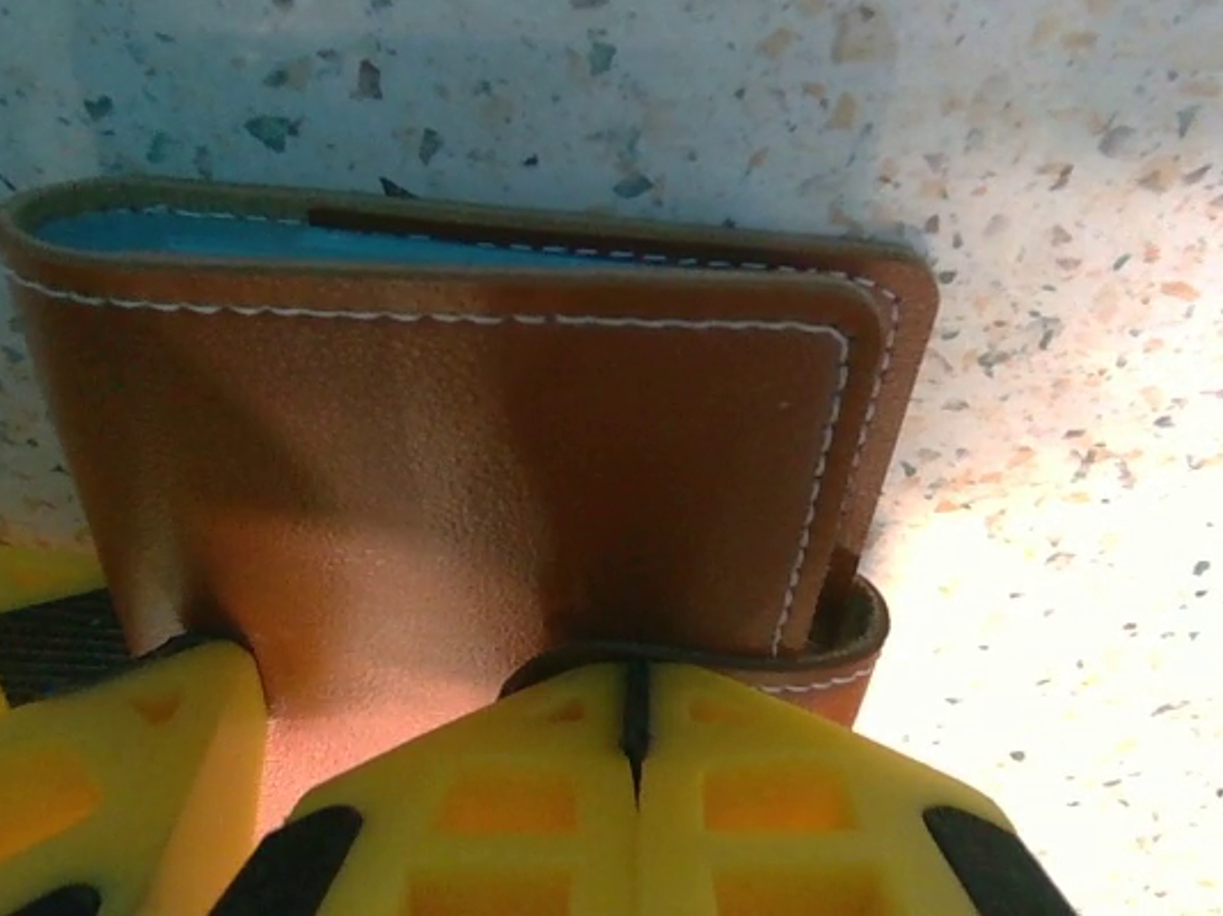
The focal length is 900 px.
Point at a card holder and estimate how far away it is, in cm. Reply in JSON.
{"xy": [415, 445], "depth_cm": 7.5}
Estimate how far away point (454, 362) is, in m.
0.07
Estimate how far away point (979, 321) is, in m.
0.09
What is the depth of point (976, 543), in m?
0.11
